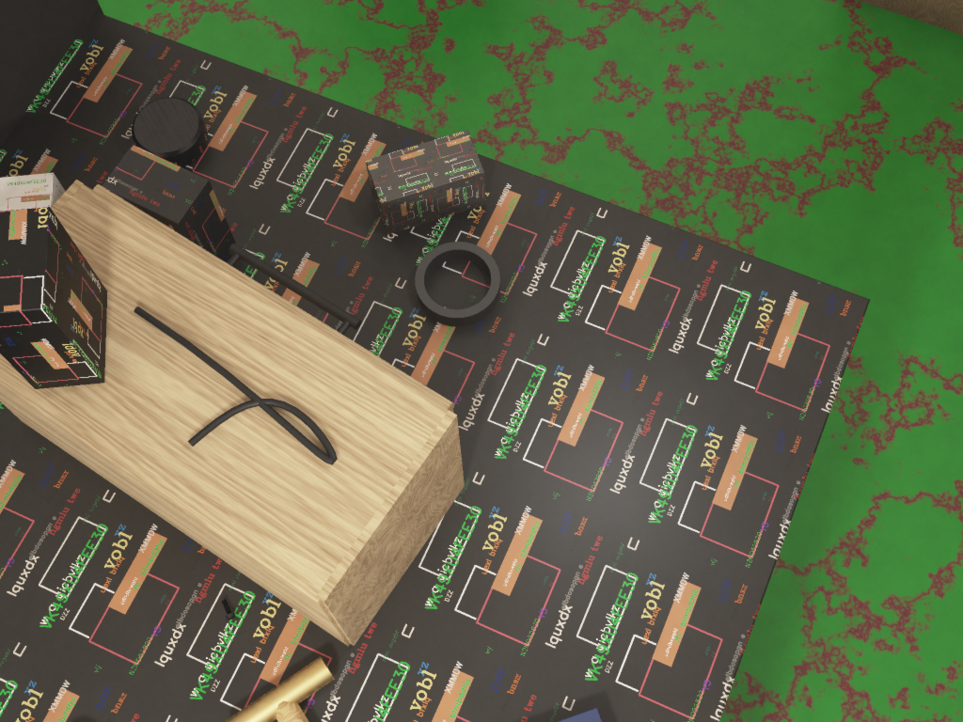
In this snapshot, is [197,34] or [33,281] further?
[197,34]

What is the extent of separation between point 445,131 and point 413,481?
1.340m

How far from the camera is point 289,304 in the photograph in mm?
1156

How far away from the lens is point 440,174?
4.478ft

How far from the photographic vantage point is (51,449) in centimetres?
132.5

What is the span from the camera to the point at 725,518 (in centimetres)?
128.1

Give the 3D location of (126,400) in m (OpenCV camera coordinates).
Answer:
(-0.324, 0.037, 1.109)

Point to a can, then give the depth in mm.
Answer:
(170, 131), 1440 mm

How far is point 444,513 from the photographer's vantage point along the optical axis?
1.283m

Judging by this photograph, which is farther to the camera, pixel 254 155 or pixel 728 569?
pixel 254 155

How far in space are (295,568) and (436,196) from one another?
50.6 centimetres

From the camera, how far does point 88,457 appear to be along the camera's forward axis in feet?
3.939

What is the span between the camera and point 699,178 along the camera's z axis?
7.415ft

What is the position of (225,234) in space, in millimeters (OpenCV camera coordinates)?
(-289, -142, 1368)

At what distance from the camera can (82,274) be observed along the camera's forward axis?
1078 millimetres

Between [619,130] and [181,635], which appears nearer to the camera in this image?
[181,635]

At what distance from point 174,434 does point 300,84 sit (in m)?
1.402

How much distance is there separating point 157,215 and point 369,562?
440 mm
